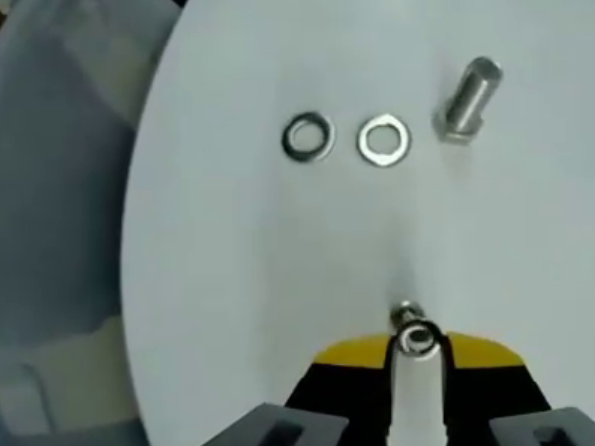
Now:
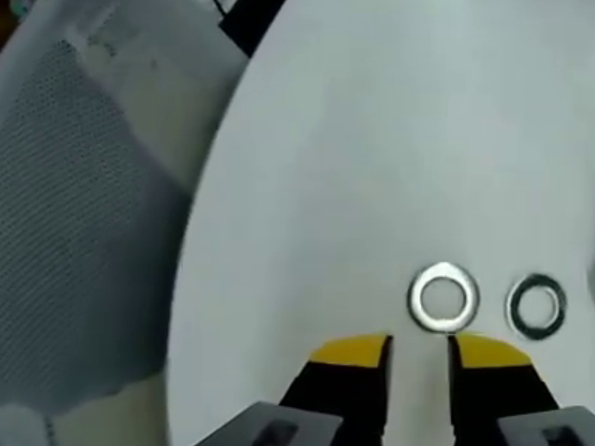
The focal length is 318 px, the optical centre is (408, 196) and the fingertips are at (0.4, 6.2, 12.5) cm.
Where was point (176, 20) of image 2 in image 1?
out of view
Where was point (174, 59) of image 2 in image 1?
[128, 21]
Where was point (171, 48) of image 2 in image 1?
[126, 14]
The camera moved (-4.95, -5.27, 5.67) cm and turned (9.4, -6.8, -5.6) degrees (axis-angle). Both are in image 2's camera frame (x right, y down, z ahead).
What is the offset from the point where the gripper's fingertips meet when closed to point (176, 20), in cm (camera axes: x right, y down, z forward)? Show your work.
Match in image 1: out of view, so can't triangulate
Estimated depth ~ 15.4 cm
Right of the camera ~ -16.5 cm
Down from the camera ~ -12.6 cm
From the fingertips = (right, down, depth) - fingertips = (-16.5, -12.6, 15.4) - (0.4, 6.2, 12.5) = (-16.9, -18.8, 2.9) cm
Between the fingers? no
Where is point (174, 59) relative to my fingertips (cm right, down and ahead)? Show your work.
Match in image 1: (128, 21)
Lens distortion: too large to triangulate
Estimated depth ~ 16.2 cm
Right of the camera ~ -16.4 cm
Down from the camera ~ -9.6 cm
From the fingertips = (right, down, depth) - fingertips = (-16.4, -9.6, 16.2) - (0.4, 6.2, 12.5) = (-16.8, -15.8, 3.7) cm
Between the fingers? no
